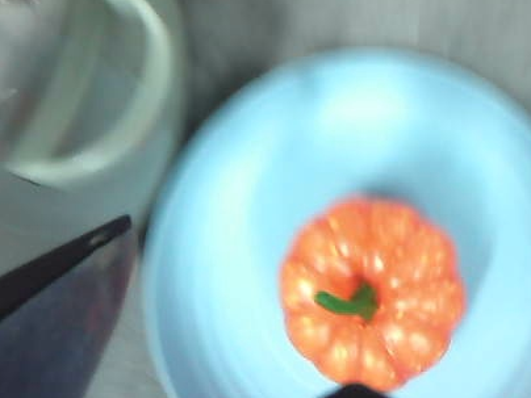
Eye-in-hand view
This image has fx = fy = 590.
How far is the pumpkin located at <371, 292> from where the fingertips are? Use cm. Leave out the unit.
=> 10.3
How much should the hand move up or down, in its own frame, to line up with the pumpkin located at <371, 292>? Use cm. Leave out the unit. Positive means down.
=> 7.3
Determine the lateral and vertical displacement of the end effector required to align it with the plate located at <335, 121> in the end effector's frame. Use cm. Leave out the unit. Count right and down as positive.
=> -0.5, 4.1
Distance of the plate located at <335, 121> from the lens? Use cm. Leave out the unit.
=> 30.7
